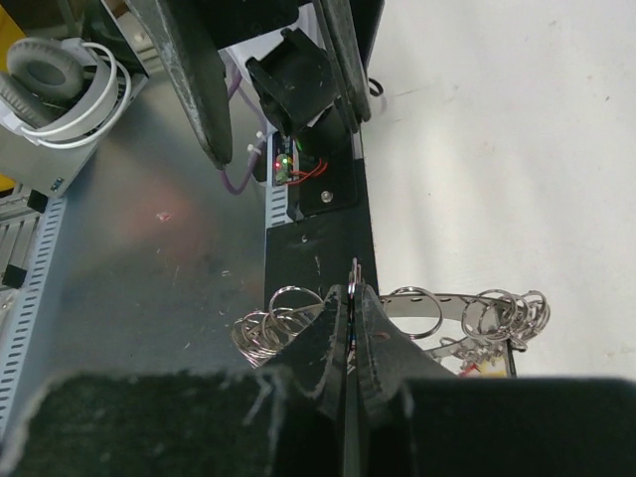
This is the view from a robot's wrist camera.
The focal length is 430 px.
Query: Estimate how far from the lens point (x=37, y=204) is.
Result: Roughly 67.7 centimetres.
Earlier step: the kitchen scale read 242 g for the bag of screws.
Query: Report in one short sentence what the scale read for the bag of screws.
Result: The scale read 242 g for the bag of screws.
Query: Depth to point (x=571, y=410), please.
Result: Its depth is about 2.9 centimetres.
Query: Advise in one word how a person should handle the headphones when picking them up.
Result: Gently
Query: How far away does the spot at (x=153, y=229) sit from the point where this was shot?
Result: Somewhere near 58.5 centimetres.
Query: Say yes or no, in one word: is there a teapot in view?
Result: No
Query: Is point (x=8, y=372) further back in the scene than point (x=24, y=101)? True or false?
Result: False.
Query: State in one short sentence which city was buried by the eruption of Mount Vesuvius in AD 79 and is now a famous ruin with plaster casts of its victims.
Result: The city was Pompeii.
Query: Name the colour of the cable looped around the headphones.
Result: White.
